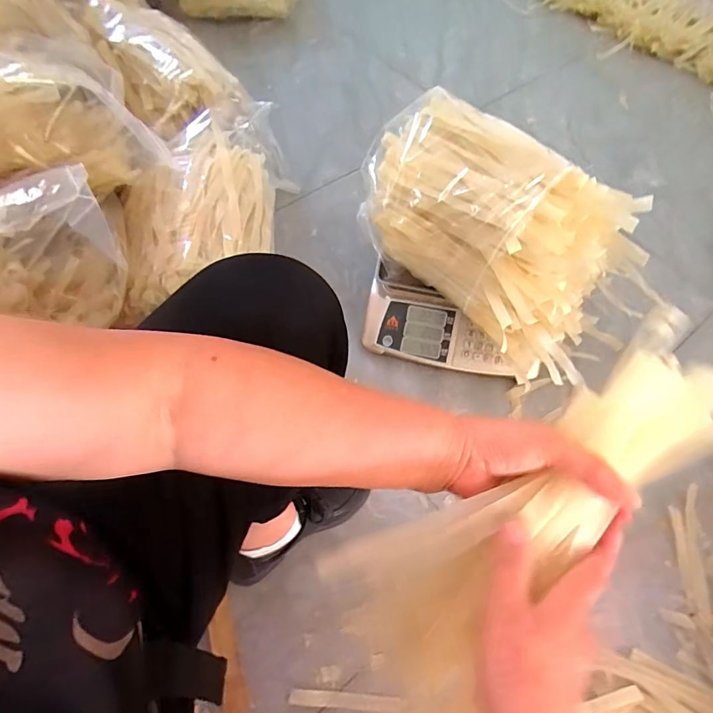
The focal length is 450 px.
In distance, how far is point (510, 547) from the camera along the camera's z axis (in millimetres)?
285

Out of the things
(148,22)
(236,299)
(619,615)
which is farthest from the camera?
(148,22)

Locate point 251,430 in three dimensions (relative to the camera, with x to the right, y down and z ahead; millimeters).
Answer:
(-67, 47, 283)

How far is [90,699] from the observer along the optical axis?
0.644ft

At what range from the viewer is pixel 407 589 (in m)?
0.315

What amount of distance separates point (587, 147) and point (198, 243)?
3.598 feet

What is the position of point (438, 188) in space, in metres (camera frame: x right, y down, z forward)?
(0.123, -0.252, 0.670)

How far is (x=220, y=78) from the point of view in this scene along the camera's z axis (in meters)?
0.886

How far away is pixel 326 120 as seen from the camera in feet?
3.766

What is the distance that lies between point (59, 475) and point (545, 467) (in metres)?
0.305

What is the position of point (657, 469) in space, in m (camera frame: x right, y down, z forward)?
(0.204, 0.077, 0.302)

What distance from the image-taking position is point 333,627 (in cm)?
63.8

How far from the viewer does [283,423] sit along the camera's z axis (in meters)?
0.285

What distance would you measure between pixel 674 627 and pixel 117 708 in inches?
30.86

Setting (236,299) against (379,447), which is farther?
(236,299)

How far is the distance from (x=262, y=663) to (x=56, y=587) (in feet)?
1.699

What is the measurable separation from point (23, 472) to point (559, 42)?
6.204 feet

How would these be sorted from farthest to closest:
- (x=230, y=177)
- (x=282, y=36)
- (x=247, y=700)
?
(x=282, y=36) > (x=230, y=177) > (x=247, y=700)

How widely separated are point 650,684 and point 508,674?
0.589m

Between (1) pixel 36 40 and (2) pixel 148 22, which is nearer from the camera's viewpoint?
(1) pixel 36 40

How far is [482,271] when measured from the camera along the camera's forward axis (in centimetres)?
67.2

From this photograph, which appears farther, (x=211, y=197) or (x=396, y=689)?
(x=211, y=197)

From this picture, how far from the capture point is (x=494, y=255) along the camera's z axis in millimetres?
643
